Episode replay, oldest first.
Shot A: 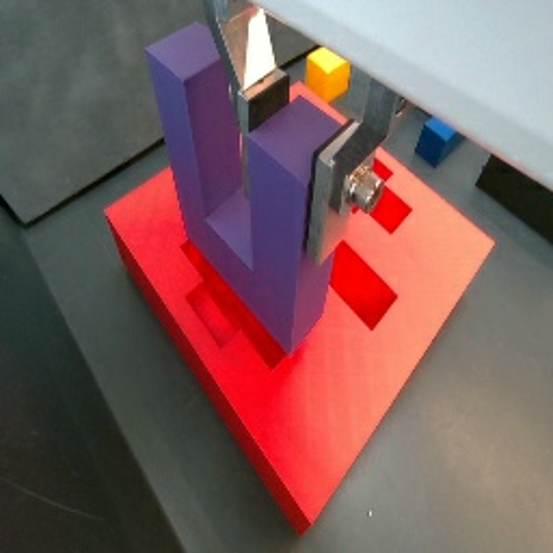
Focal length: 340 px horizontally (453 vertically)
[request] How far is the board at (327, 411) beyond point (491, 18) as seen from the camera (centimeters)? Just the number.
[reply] 15.5
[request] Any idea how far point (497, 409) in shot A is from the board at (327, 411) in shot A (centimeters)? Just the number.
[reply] 16.2
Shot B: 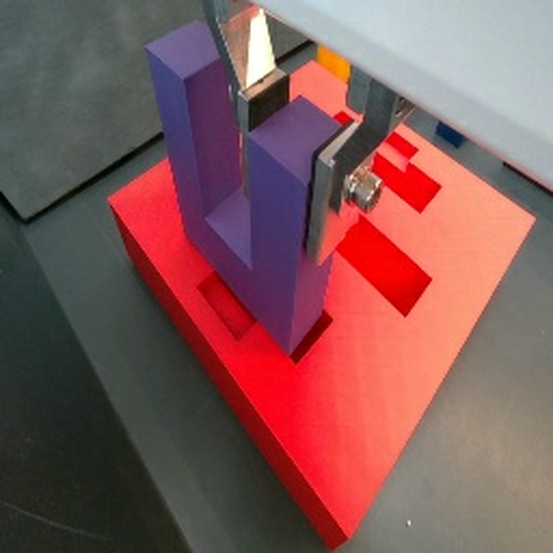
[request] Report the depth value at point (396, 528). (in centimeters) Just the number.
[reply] 20.5
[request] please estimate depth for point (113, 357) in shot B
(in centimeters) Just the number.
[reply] 25.2
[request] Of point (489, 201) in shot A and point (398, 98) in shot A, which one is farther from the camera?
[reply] point (489, 201) in shot A
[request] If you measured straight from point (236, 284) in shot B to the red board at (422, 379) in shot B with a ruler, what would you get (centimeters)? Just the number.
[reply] 11.5
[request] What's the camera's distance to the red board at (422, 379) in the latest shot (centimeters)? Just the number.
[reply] 19.3
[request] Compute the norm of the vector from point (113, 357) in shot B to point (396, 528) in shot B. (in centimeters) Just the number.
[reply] 21.2
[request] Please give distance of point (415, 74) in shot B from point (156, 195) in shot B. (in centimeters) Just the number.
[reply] 22.0
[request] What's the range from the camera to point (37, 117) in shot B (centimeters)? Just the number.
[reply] 30.6
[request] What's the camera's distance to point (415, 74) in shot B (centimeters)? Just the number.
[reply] 6.6
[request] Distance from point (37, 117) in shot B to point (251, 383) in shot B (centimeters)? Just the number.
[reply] 28.0
